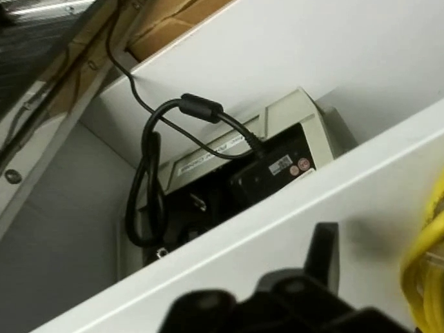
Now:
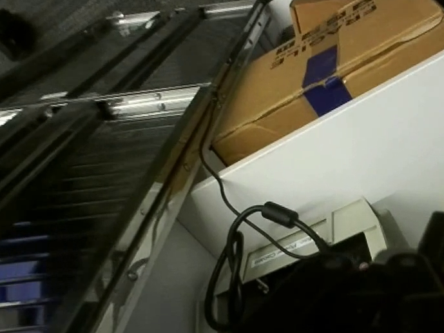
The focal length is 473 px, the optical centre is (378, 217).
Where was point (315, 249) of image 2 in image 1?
[247, 147]
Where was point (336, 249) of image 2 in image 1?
[269, 144]
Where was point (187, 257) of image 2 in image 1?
[104, 171]
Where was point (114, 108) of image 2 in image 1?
[14, 14]
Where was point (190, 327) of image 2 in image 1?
[109, 244]
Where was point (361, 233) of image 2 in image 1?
[298, 125]
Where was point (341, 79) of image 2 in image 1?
out of view
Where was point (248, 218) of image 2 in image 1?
[165, 116]
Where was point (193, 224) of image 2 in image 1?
[108, 134]
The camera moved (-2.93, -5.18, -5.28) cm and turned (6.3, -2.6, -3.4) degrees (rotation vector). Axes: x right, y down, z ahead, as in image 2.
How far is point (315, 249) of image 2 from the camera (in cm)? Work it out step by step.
Match in image 1: (247, 147)
Lens distortion: small
With the camera's turn undone = (247, 147) rotated by (-6.3, 2.6, 3.4) degrees = (274, 193)
Parallax in y = 193 - 249 = -56 px
Pixels from centre = 193 - 217 = -24 px
Depth = (focal length × move down - pixels from centre × move ahead) / parallax = (473 × (-5.18) - (-24) × (-5.28)) / (-56) = (-2450.14 - 126.72) / (-56) = -2576.86 / (-56) = 46.0 cm
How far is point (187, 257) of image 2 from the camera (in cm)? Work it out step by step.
Match in image 1: (104, 171)
Lens distortion: small
With the camera's turn undone = (104, 171) rotated by (-6.3, 2.6, 3.4) degrees = (135, 209)
Parallax in x = 135 - 187 = -52 px
Pixels from centre = 135 - 378 = -243 px
Depth = (focal length × move right - pixels from centre × move ahead) / parallax = (473 × (-2.93) - (-243) × (-5.28)) / (-52) = (-1385.89 - 1283.04) / (-52) = -2668.93 / (-52) = 51.3 cm
